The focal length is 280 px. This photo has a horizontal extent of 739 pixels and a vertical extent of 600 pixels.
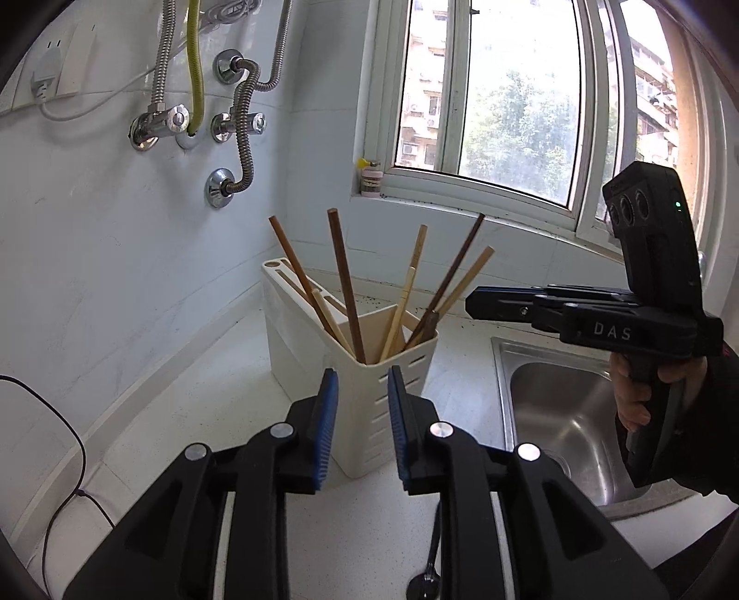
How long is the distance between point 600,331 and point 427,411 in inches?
3.39

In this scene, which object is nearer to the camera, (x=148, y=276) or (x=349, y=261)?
(x=148, y=276)

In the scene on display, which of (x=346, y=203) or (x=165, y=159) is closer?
(x=165, y=159)

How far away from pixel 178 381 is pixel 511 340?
0.591 m

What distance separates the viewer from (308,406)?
0.320ft

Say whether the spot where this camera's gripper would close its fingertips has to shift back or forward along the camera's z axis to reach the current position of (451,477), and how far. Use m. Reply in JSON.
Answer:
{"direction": "back", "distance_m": 0.073}

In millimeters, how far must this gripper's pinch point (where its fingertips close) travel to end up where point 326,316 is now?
82

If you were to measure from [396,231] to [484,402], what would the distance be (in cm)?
36.5

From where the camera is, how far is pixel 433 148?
21.66 inches

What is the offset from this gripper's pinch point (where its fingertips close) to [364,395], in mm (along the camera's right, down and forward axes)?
(-1, 25, 61)

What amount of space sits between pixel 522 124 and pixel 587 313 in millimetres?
624

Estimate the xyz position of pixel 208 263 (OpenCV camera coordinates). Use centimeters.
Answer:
(-25.0, -7.3, 39.8)

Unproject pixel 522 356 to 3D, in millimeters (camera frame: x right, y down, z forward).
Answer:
(306, 91, 491)

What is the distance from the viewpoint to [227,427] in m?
0.296

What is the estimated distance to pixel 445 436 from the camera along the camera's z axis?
0.072 m

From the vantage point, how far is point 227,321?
46.3 centimetres

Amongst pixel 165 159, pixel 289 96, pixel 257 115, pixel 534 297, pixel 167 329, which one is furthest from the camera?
pixel 289 96

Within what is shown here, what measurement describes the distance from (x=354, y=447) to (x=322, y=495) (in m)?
0.077

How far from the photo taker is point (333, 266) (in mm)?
632

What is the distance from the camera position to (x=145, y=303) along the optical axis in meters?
0.288

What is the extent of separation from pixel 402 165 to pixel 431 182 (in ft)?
0.275

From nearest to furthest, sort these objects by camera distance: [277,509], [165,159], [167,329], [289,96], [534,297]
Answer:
[277,509], [534,297], [165,159], [167,329], [289,96]

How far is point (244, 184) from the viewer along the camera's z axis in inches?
13.60

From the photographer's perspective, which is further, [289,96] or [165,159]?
[289,96]

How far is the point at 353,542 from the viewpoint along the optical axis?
0.199 m

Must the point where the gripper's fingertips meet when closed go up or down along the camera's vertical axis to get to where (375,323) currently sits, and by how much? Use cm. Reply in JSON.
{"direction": "up", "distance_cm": 2.3}

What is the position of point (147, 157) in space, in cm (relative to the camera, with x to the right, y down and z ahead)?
(-25.9, -18.0, 22.4)
